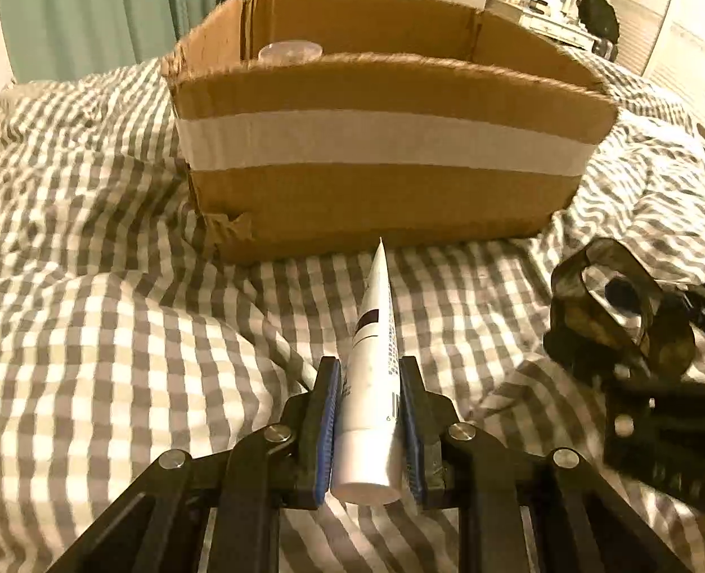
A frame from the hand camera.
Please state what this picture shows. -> The picture shows a black gripper holding a white tube in front of an open cardboard box on a checked cloth.
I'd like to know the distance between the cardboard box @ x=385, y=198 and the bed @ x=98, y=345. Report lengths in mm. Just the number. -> 170
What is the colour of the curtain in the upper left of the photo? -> The curtain is a muted green.
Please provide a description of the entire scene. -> A black gripper with two jaws holds a white tube above a rumpled checked cloth. An open brown cardboard box with a pale strip across its front stands behind the tube. Another black mechanical device is partly visible on the right, and a green curtain hangs in the background at the upper left.
